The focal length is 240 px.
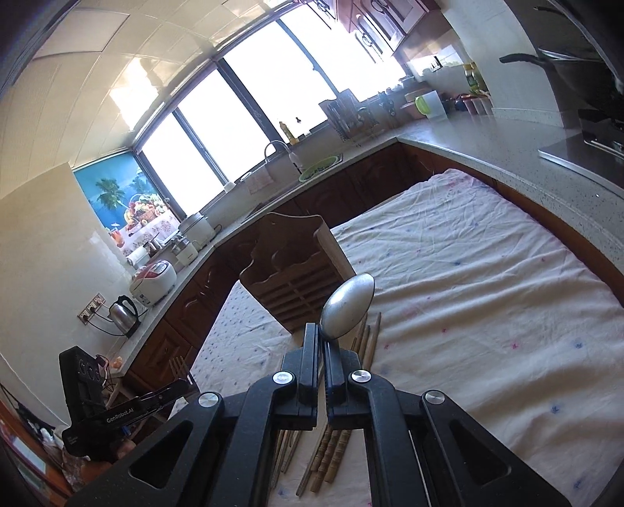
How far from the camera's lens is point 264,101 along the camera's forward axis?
5.489ft

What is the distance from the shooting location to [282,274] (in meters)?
0.339

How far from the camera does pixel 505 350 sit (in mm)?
176

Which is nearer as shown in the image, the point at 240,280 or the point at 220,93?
the point at 240,280

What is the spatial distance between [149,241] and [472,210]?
2.190 m

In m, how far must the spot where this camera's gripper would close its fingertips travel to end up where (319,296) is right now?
0.226

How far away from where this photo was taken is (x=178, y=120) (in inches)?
68.85

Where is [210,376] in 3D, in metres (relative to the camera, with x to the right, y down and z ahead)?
(-0.224, 0.229, 0.432)

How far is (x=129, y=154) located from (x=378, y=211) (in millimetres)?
2738

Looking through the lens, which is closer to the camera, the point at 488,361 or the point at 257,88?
the point at 488,361

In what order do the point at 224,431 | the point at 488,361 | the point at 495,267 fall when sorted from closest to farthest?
the point at 224,431, the point at 488,361, the point at 495,267

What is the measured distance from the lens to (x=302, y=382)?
0.258ft

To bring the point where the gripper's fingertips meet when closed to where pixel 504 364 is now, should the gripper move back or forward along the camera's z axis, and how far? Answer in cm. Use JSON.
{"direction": "forward", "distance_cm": 3.7}

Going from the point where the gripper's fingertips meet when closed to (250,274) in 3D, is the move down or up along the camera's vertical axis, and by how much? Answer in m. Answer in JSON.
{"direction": "up", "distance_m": 0.026}

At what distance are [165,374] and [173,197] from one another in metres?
1.994

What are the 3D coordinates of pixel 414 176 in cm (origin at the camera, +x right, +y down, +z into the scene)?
(56.1, -52.7, 122.9)

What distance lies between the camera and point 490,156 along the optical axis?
0.376 m

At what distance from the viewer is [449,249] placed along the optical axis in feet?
1.116

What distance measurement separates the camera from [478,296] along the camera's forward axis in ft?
0.799

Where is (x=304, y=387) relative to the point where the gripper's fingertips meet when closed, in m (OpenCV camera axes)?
(-0.006, 0.005, -0.053)

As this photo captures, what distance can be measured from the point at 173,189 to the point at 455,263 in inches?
105.54

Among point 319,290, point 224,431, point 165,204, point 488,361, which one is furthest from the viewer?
point 165,204

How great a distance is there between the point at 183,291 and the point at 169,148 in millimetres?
1690

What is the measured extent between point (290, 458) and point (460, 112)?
1.459 meters

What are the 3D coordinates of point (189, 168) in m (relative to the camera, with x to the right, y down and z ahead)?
(-1.286, -1.007, 2.036)

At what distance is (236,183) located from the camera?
204.5 cm

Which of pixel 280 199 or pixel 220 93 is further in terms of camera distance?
pixel 220 93
